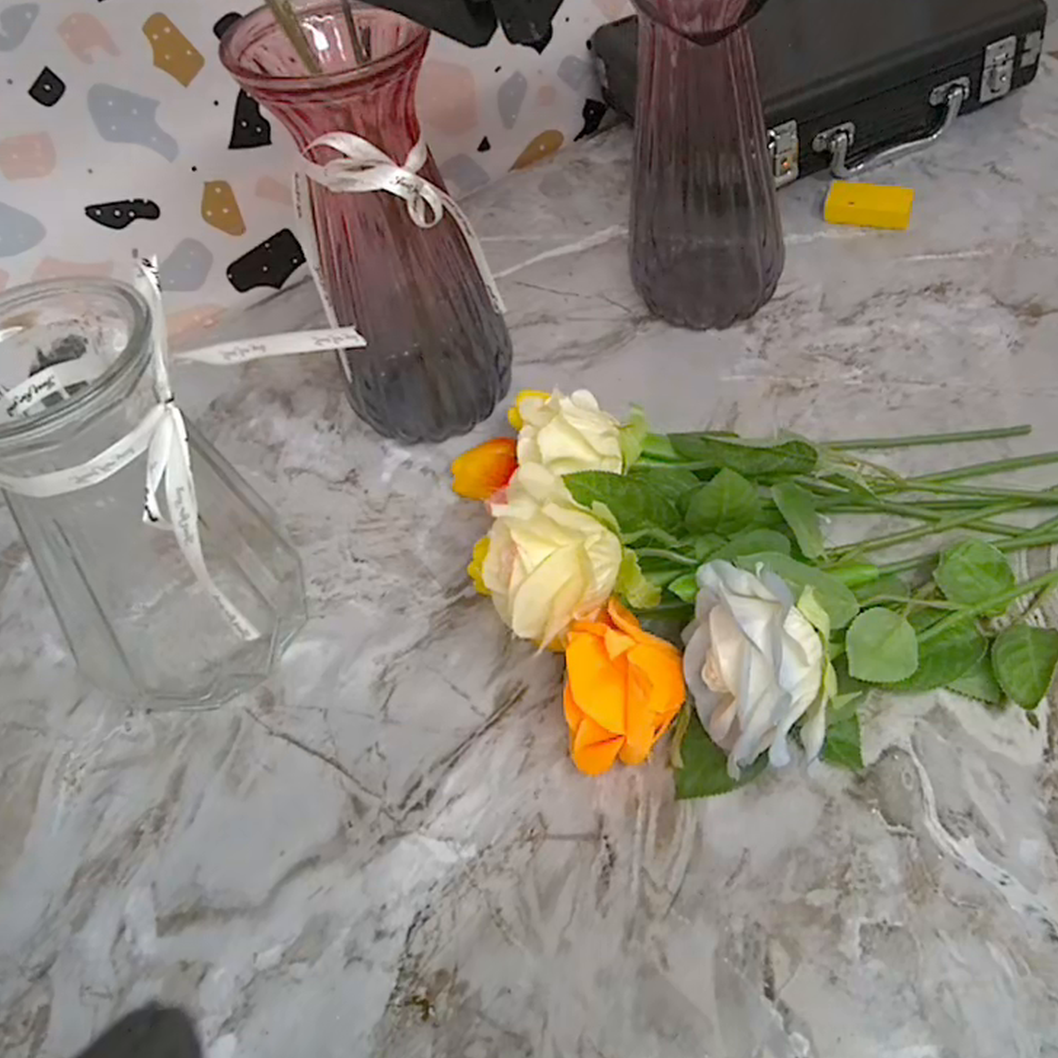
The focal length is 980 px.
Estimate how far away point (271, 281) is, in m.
0.718
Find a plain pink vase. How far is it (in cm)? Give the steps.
Position in the image: (702, 189)
Opposite edges: (634, 137), (765, 132)
Apparent span = sqrt((765 - 634)^2 + (137 - 132)^2) = 131 px
Physical span ≈ 7.5 cm
Depth = focal length * physical span / apparent span = 980 * 7.5 / 131 = 56.1 cm
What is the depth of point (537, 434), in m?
0.468
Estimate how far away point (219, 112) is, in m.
0.635
